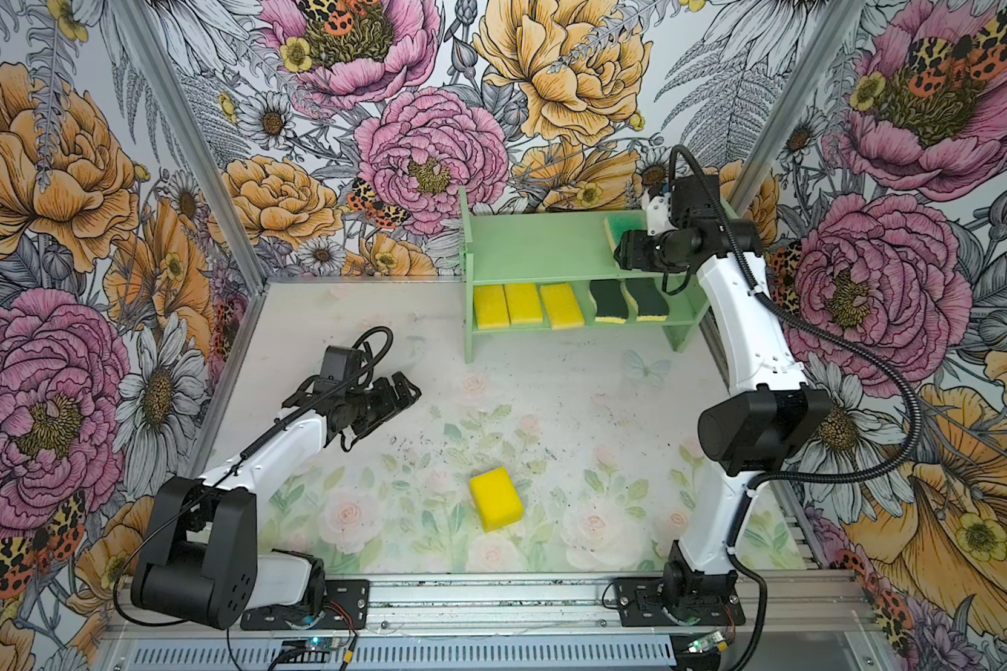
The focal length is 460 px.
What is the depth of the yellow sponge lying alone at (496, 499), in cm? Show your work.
Edges: (476, 507), (517, 491)
Physical size ≈ 7.9 cm
Apparent size = sqrt((517 - 476)^2 + (507 - 491)^2) = 44 px
Distance from the camera = focal length * physical size / apparent size = 460 * 7.9 / 44 = 82.6 cm
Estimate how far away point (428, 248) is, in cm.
121.5
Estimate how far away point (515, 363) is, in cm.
107.3
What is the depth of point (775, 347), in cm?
52.6
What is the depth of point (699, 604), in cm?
69.2
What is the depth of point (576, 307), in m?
0.991
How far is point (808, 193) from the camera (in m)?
0.892
